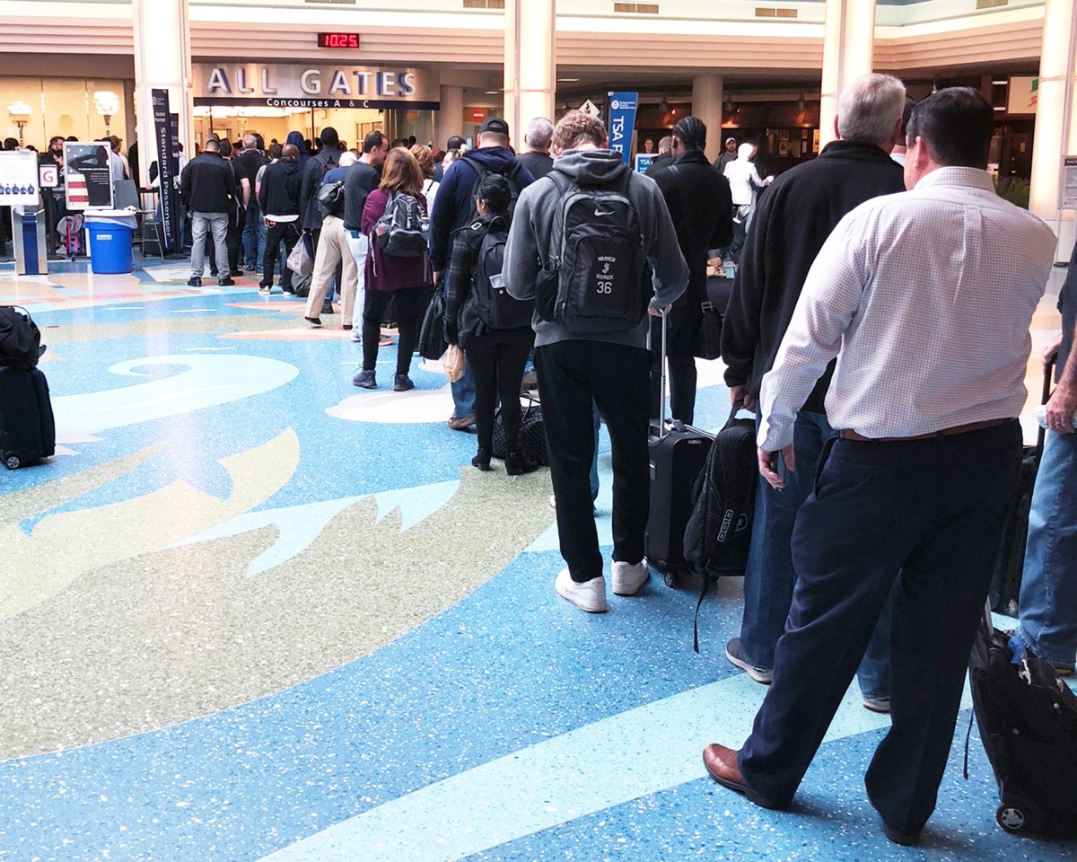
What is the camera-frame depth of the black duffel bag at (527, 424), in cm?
591.8
